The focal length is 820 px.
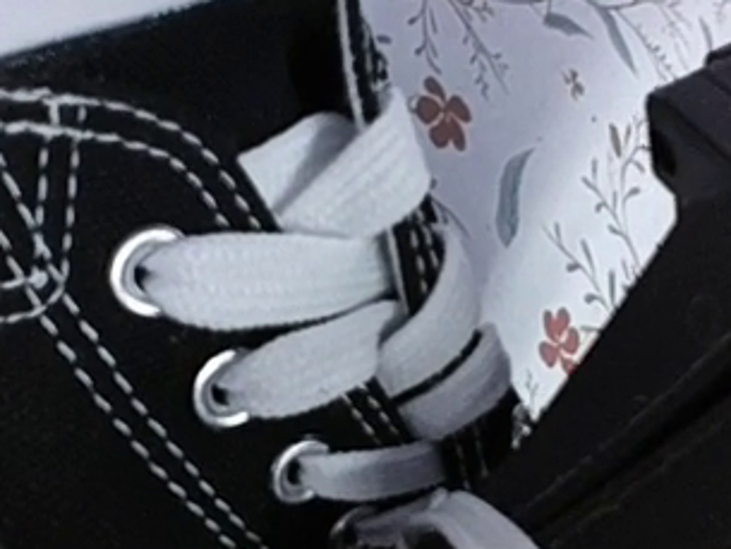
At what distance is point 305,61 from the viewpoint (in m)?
0.089

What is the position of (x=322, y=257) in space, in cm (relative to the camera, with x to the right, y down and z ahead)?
(-0.5, -0.2, 8.8)

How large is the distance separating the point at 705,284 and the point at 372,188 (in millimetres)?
41

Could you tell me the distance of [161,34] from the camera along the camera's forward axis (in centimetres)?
7.6

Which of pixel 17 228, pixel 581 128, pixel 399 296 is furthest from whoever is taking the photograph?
pixel 581 128

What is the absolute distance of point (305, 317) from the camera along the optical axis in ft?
0.291

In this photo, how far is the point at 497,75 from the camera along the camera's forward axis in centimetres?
20.0

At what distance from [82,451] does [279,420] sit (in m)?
0.024

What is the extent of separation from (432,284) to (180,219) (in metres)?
0.032

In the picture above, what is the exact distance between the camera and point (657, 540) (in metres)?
0.081

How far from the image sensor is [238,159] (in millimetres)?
83

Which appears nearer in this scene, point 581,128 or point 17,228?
point 17,228

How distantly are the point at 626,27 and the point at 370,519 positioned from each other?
22.8cm

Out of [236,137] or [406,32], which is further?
[406,32]

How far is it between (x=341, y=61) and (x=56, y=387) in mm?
48

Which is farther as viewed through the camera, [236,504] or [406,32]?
[406,32]

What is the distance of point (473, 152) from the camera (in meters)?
0.187

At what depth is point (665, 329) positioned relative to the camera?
9.2 cm

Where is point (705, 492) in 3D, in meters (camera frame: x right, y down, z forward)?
(0.036, 0.024, 0.080)

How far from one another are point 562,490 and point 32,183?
66mm

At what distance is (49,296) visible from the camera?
0.072 meters

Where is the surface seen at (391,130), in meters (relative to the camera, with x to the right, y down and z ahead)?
(0.003, -0.016, 0.091)

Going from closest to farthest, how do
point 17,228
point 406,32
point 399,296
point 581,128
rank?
point 17,228 < point 399,296 < point 406,32 < point 581,128
